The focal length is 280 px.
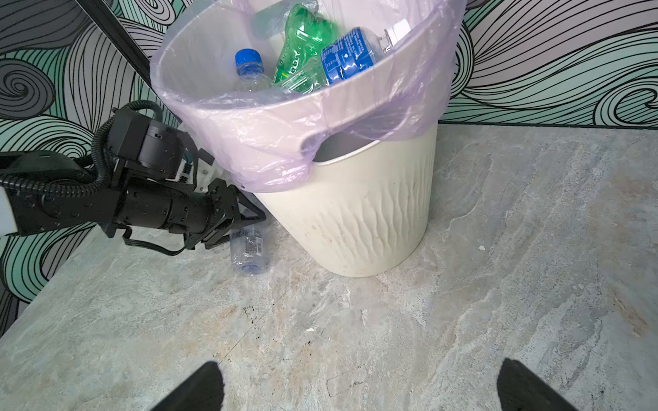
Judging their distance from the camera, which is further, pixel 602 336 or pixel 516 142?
pixel 516 142

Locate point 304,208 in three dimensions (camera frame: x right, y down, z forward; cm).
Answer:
(-2.0, 0.3, 26.0)

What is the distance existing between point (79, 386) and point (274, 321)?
32.0cm

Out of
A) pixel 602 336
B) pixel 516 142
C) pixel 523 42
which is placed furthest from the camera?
pixel 516 142

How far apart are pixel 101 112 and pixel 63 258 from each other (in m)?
0.324

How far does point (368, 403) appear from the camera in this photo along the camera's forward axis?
1.065ft

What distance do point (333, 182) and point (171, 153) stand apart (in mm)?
234

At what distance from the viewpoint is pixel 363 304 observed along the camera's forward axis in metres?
0.394

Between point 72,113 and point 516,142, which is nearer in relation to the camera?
point 516,142

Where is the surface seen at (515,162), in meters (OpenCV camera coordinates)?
(0.319, -0.069, 0.447)

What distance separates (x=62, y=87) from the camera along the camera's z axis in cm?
66.6

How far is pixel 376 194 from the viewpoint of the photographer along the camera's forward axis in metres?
0.254

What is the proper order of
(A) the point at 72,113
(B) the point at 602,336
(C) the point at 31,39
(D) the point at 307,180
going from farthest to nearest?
1. (A) the point at 72,113
2. (C) the point at 31,39
3. (B) the point at 602,336
4. (D) the point at 307,180

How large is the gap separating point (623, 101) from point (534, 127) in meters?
0.135

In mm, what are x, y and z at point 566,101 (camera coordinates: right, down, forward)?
(420, -172, 456)

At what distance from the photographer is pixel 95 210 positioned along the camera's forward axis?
32.2 centimetres

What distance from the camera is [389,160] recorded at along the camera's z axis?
231mm

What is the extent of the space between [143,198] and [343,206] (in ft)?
0.826

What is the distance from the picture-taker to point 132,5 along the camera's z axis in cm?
67.0

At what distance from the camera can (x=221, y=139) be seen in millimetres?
201

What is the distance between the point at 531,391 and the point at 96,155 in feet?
1.325

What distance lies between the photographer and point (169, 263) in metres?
0.554

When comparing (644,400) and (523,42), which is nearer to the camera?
(644,400)
